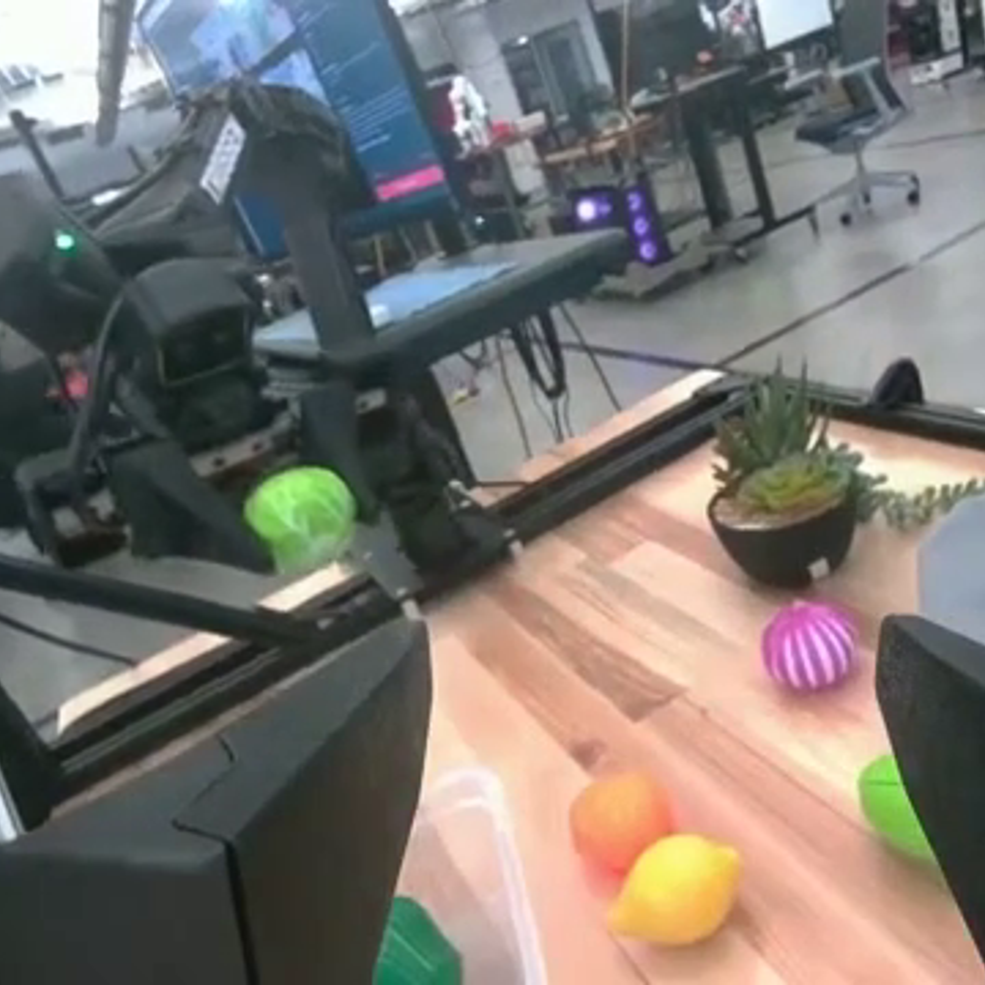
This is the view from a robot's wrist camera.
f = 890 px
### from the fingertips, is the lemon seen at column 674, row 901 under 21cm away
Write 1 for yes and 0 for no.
0

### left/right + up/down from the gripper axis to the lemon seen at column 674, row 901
3.3cm right, then 24.0cm down

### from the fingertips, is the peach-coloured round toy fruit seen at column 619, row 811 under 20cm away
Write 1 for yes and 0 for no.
0

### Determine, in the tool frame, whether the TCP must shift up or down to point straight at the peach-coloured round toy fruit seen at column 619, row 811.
down

